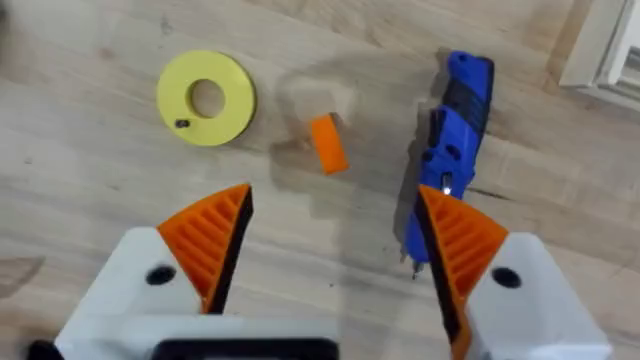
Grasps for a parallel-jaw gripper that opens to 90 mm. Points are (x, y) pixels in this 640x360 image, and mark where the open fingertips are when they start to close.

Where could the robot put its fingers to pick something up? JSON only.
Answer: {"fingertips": [[198, 40], [209, 96]]}

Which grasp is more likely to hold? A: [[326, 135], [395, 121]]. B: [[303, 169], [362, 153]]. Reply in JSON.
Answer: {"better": "B", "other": "finger_hits_object"}

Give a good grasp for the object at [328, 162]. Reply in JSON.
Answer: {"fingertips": [[304, 150], [350, 134]]}

